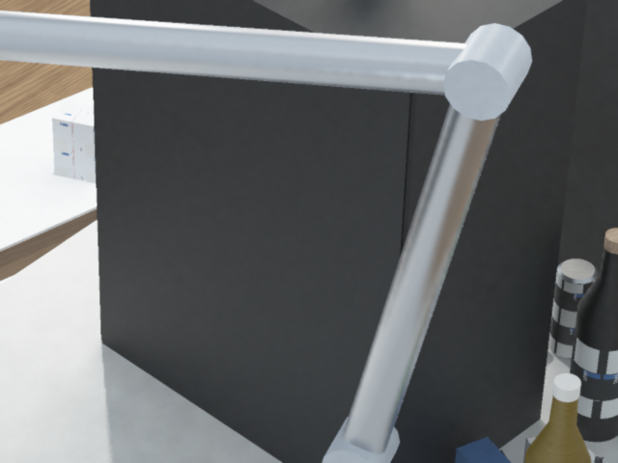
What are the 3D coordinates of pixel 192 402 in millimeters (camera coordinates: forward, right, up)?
(3032, -151, -222)

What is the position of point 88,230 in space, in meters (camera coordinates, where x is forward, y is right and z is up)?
(3.332, -0.314, 0.002)

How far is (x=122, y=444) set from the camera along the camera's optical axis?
9.726ft

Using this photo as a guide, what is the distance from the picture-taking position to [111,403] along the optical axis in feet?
9.933

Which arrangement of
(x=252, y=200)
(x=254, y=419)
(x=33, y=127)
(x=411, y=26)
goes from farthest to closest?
1. (x=33, y=127)
2. (x=254, y=419)
3. (x=252, y=200)
4. (x=411, y=26)

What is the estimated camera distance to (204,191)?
281.6cm

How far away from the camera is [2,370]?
307.5 cm

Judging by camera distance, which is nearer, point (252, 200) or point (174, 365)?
point (252, 200)

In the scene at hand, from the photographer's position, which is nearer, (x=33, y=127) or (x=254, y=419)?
(x=254, y=419)

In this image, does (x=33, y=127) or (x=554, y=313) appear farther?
(x=33, y=127)

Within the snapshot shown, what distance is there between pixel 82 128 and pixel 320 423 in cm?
138.1

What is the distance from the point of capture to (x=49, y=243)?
4.182 meters

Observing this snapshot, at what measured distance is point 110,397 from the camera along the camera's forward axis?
3.037 meters

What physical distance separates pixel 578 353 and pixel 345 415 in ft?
1.072

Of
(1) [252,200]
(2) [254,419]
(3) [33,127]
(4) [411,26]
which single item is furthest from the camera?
(3) [33,127]

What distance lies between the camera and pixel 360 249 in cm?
265.0

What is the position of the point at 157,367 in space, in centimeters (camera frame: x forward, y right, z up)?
(305.5, -19.7, -17.9)

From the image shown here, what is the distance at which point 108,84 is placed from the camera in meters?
2.862

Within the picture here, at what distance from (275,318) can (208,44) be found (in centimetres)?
48.7

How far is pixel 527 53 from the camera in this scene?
236.6 centimetres

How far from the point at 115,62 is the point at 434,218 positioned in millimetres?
379

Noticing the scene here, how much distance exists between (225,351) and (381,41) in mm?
667

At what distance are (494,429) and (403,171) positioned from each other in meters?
0.529
